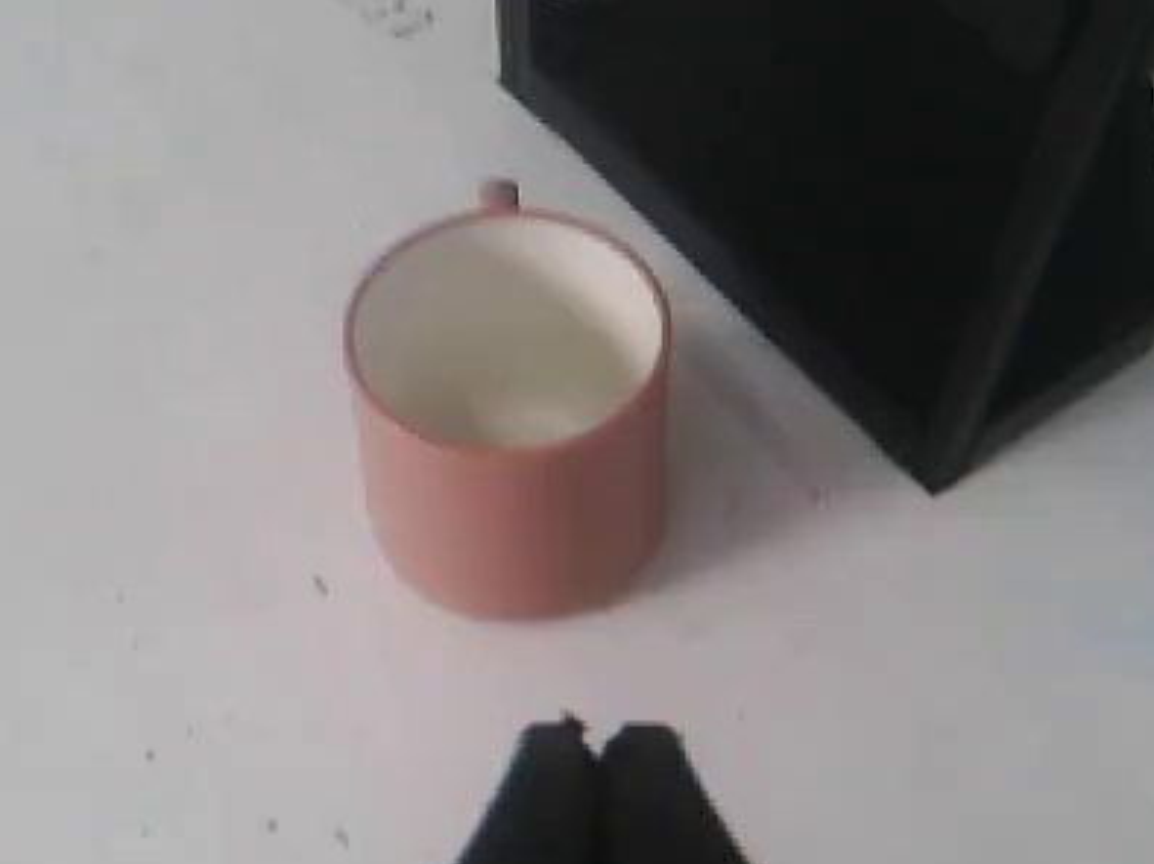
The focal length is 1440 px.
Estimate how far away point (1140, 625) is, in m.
0.404
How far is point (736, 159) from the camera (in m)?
0.499
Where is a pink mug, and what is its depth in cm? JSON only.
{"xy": [508, 341], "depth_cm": 41.0}
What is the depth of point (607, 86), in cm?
51.9
